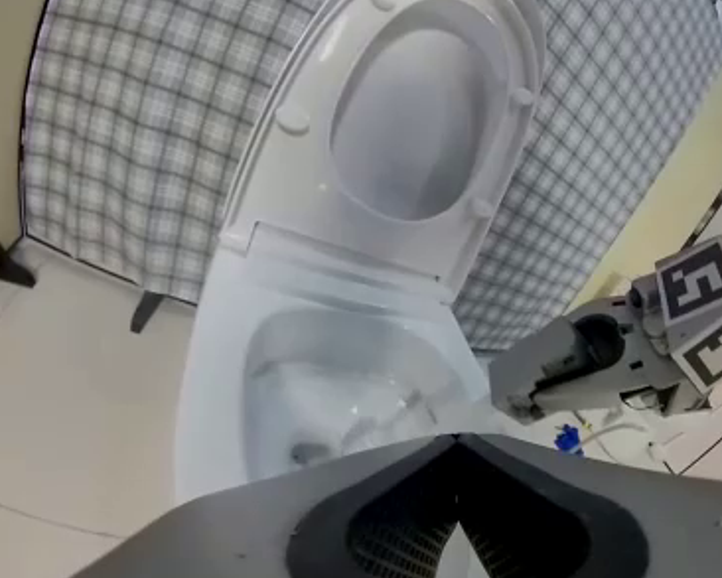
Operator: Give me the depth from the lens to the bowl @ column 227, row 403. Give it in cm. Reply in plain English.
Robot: 23.5 centimeters, roughly.
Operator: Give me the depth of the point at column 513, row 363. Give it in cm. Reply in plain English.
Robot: 23.9 centimeters, roughly.
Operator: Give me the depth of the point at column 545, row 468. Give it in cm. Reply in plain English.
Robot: 6.4 centimeters, roughly.
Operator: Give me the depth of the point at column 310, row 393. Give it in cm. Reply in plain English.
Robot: 45.5 centimeters, roughly.
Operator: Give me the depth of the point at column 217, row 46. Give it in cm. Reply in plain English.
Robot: 47.4 centimeters, roughly.
